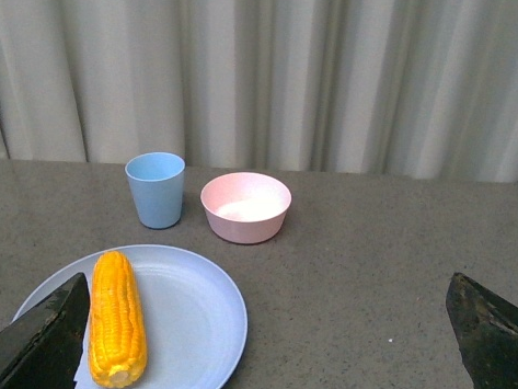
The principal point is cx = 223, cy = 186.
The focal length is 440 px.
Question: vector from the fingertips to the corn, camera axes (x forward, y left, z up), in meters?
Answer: (0.260, 0.096, -0.116)

